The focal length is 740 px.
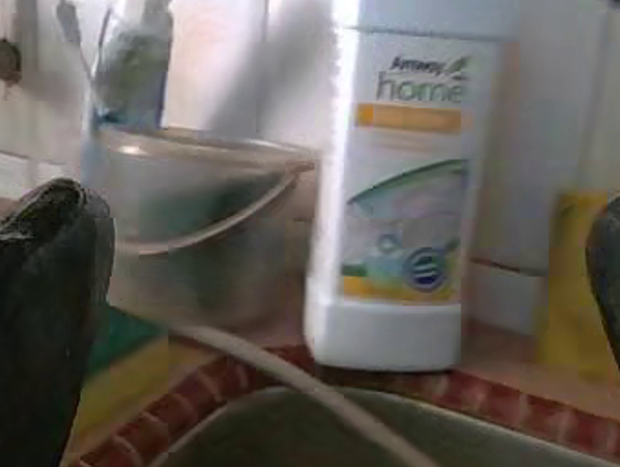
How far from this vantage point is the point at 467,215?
336 mm

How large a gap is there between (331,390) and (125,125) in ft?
0.644

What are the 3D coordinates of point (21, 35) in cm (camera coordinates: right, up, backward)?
(-21.1, 14.4, -51.9)

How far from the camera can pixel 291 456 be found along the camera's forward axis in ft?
1.177

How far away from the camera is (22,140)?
547 mm

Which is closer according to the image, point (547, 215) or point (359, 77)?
point (359, 77)

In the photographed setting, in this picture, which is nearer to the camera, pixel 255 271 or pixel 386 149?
pixel 386 149

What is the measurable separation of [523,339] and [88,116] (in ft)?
0.897

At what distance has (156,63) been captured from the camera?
40.8 cm

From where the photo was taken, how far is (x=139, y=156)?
0.362 metres

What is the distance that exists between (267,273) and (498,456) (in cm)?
13.7

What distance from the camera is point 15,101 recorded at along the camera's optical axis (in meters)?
0.540

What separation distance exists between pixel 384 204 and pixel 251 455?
0.446ft

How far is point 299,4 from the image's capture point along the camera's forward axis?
0.422 meters

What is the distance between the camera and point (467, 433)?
0.343m

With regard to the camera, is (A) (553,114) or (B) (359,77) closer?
(B) (359,77)

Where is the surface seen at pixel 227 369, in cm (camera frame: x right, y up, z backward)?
(-3.9, -6.4, -35.3)

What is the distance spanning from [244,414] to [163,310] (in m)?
0.062

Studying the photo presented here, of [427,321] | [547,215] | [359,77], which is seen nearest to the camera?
[359,77]

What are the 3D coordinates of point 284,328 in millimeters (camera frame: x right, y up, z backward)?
(-14, -48, -382)

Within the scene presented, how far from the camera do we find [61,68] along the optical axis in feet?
1.680

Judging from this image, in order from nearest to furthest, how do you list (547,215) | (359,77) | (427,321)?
(359,77) < (427,321) < (547,215)

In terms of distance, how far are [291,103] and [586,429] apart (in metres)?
0.236
